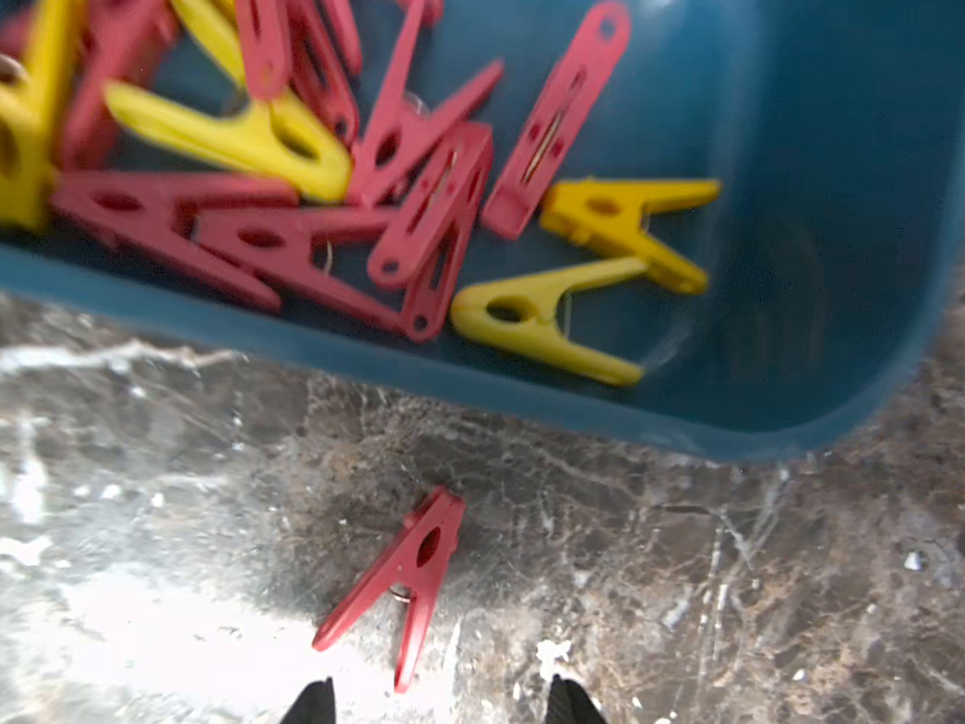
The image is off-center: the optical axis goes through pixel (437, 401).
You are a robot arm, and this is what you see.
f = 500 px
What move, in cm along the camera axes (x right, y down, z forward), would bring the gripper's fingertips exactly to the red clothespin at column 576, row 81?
(3.6, -13.2, 3.6)
